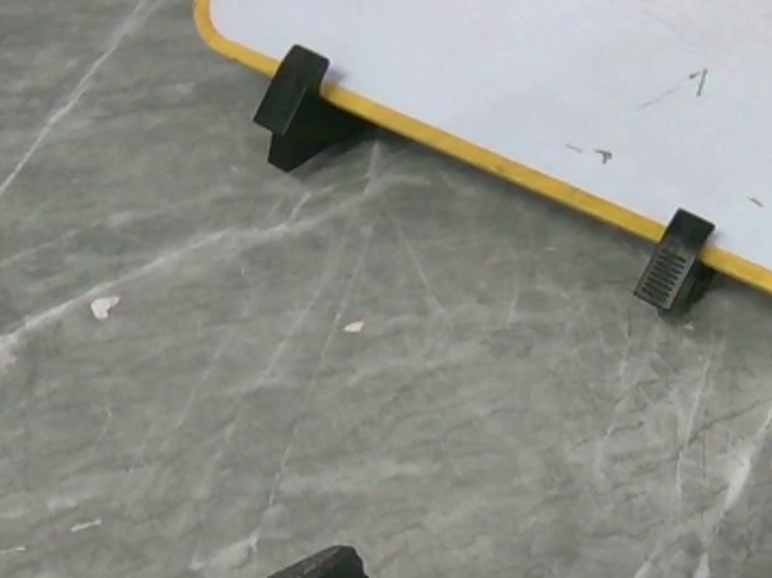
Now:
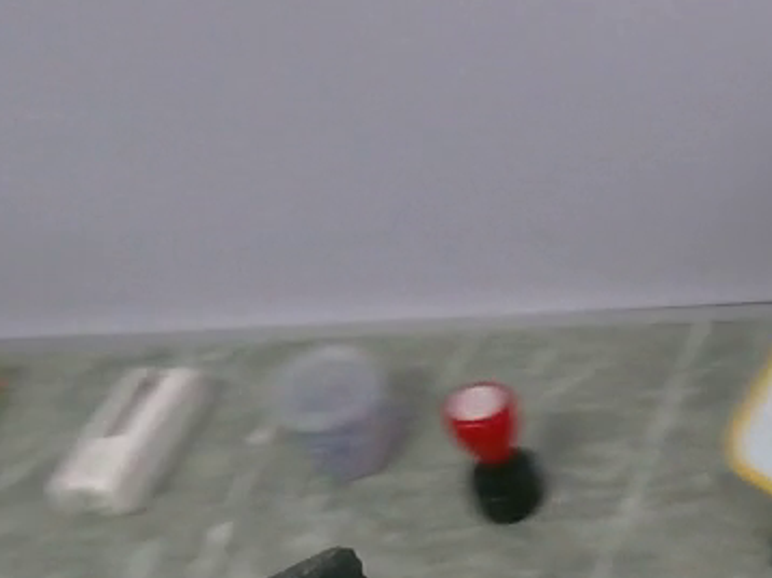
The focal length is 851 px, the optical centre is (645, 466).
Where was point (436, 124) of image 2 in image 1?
out of view
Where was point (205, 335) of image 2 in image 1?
out of view
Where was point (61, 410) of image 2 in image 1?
out of view
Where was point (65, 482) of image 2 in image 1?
out of view
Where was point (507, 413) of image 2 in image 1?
out of view
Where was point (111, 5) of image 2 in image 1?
out of view
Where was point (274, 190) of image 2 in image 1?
out of view
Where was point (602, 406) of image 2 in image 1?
[28, 10]
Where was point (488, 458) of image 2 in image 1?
out of view
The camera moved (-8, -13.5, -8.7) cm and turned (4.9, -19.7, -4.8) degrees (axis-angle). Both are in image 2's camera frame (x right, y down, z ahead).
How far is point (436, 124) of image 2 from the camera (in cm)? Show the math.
Match in image 1: out of view, so can't triangulate
Depth ≈ 49.4 cm
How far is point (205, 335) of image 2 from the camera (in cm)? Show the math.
Match in image 1: out of view, so can't triangulate
Depth ≈ 59.9 cm
